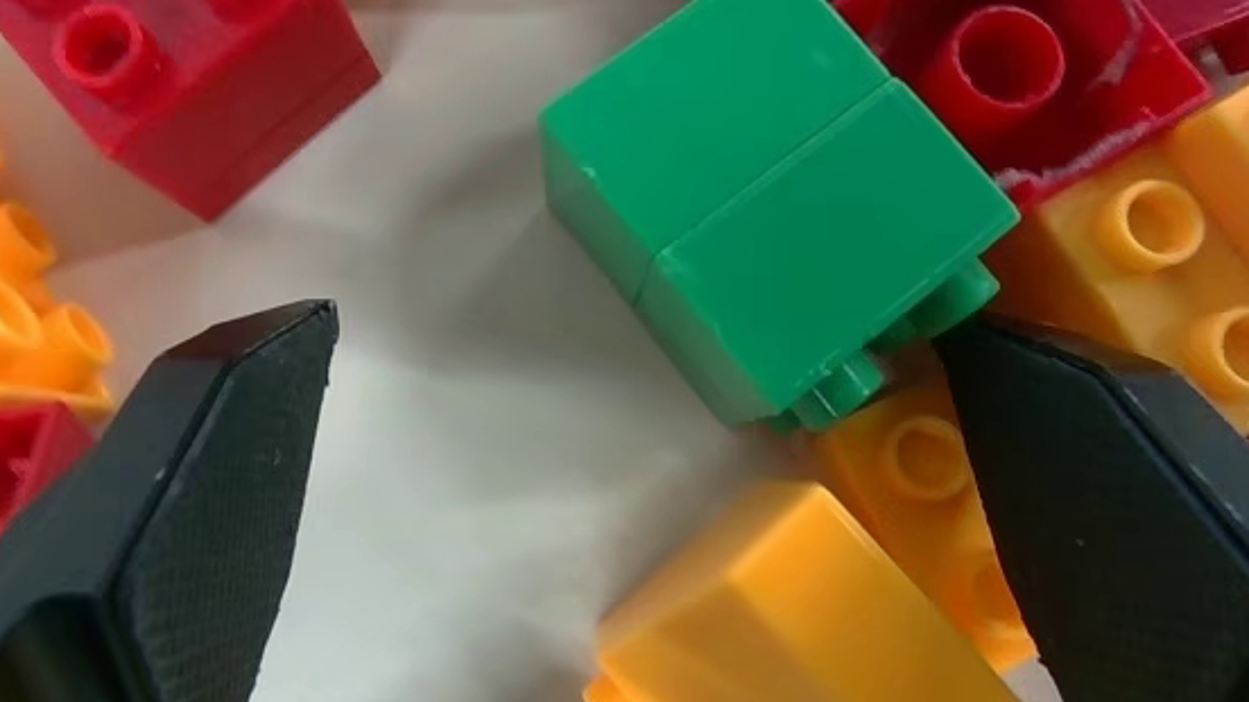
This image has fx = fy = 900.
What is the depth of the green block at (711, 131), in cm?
9.4
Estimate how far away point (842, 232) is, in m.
0.09
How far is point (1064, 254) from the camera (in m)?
0.09
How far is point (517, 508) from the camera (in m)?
0.11
